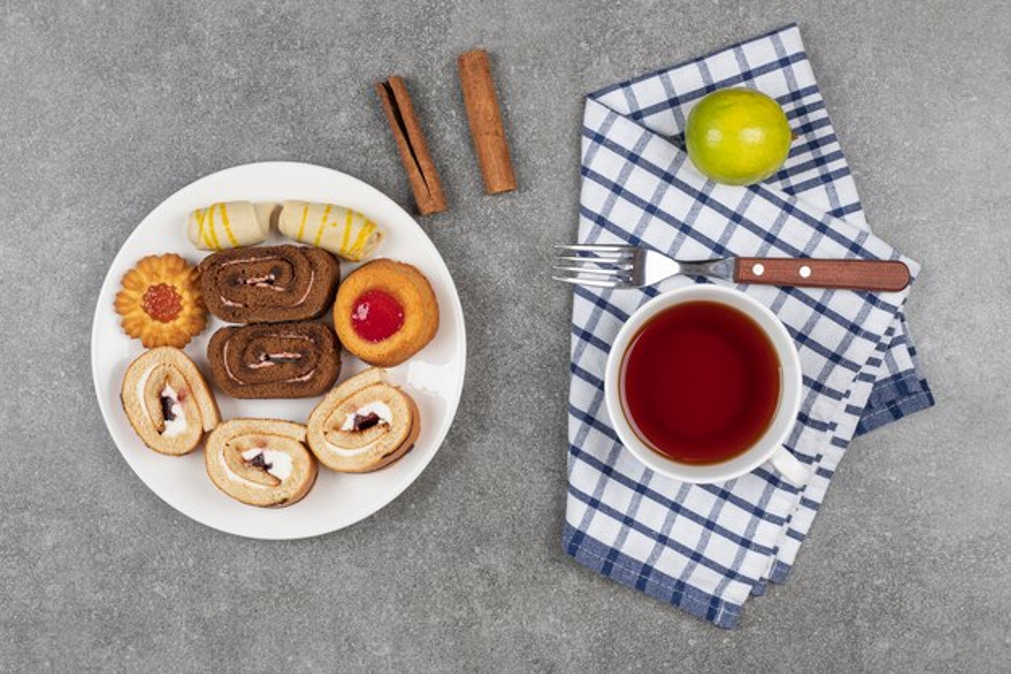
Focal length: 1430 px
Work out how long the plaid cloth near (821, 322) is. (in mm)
around 315 mm
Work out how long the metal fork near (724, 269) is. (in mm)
around 189 mm
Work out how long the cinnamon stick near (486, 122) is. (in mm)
around 79 mm
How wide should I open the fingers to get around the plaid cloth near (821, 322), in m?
around 0.184 m
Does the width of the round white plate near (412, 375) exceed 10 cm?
yes
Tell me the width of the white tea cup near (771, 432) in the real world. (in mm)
around 99 mm
